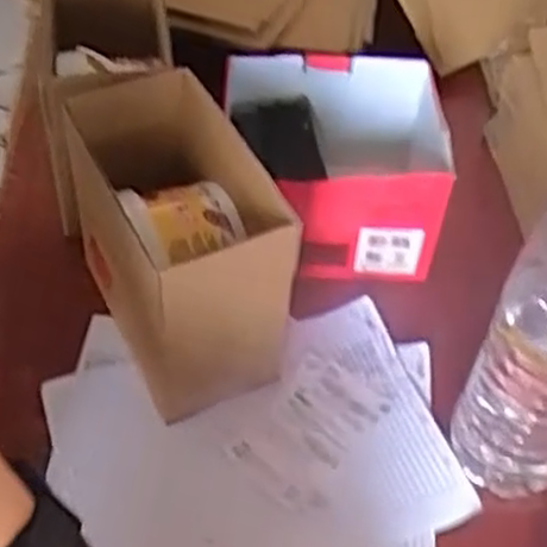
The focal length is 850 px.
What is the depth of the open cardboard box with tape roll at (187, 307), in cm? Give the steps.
Edges: (110, 83), (261, 387)
Real span ≈ 27.0 cm
Span in the image = sqrt((261 - 110)^2 + (387 - 83)^2) = 339 px
Depth = focal length * real span / span in the image = 850 * 27.0 / 339 = 67.7 cm
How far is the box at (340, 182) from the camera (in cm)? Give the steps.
Edges: (236, 129), (449, 131)
Real span ≈ 19.4 cm
Span in the image = sqrt((449 - 236)^2 + (131 - 129)^2) = 213 px
Depth = focal length * real span / span in the image = 850 * 19.4 / 213 = 77.4 cm
